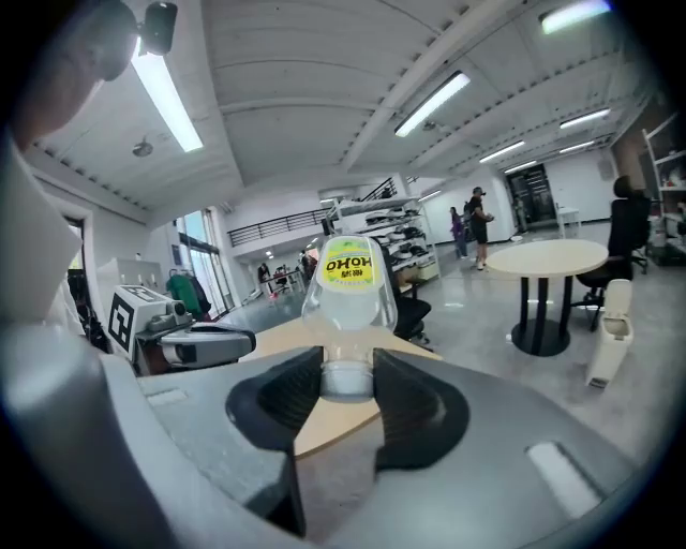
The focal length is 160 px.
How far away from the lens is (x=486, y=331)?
121.1 cm

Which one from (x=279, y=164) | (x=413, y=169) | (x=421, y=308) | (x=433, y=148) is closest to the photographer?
(x=421, y=308)

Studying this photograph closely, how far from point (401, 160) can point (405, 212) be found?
1.396m

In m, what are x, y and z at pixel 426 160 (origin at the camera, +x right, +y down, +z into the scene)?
(1.694, -2.399, 2.917)

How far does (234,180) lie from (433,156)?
3742mm

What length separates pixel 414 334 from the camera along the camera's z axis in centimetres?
137.6

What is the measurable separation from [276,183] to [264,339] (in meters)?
2.403

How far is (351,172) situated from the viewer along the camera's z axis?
278.9 centimetres

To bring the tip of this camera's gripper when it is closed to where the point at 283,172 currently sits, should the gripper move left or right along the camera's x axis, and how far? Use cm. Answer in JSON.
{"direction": "left", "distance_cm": 107.0}

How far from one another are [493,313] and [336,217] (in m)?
2.639

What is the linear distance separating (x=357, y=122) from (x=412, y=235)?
2.016 meters

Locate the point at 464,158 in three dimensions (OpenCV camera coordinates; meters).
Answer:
(3.102, -2.994, 3.226)

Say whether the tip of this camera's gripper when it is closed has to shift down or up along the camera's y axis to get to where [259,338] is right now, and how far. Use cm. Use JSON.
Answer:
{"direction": "down", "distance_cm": 40.4}

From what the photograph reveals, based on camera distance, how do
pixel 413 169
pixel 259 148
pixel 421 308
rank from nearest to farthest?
pixel 421 308, pixel 259 148, pixel 413 169

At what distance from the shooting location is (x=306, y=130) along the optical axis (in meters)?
1.608

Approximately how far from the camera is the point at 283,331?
98.0cm

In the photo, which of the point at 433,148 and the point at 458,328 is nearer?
the point at 458,328

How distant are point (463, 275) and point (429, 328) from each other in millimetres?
1919

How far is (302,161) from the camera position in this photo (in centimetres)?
226.2

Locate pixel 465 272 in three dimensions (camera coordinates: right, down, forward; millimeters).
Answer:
(2410, 50, 2888)

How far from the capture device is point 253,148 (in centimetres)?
157.2

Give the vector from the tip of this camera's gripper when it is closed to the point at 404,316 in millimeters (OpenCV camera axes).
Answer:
(432, 296, 1047)

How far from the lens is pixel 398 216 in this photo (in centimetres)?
269.1

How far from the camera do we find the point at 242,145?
1.440 metres

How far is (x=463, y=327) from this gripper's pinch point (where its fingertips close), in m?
1.864

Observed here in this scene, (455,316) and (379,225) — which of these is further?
(379,225)
